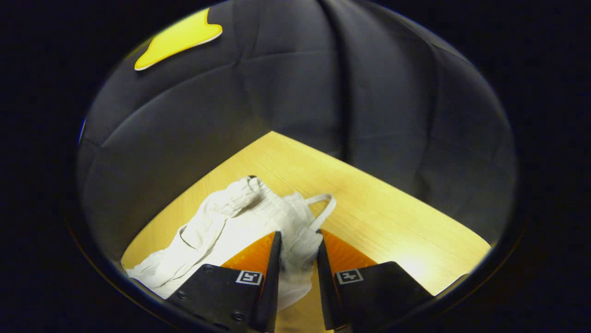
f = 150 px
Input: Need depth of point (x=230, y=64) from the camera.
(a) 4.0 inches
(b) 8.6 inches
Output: b
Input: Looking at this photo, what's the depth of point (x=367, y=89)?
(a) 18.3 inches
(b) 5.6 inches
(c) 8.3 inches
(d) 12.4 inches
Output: d
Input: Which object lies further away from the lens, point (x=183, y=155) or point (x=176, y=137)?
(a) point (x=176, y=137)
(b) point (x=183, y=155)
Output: b
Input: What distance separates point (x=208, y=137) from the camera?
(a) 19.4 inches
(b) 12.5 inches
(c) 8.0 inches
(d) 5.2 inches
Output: b
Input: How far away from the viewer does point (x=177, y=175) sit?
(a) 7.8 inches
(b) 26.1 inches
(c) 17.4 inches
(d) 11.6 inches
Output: d
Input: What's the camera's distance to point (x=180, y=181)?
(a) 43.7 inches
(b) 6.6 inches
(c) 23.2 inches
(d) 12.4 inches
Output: d
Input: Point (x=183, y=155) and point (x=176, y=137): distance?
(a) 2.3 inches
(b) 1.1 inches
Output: a
